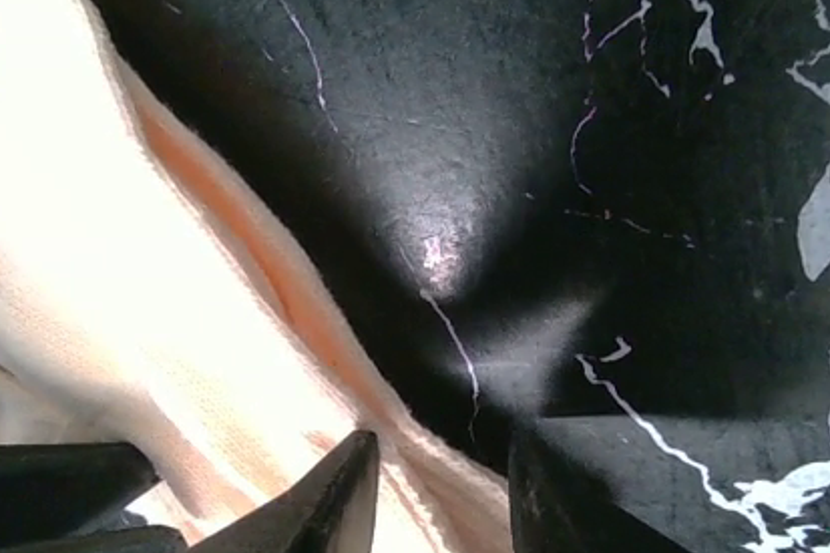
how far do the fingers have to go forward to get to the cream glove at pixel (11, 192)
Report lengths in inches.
1.4
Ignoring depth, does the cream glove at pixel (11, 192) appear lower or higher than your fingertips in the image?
higher
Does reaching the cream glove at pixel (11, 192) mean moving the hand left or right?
left
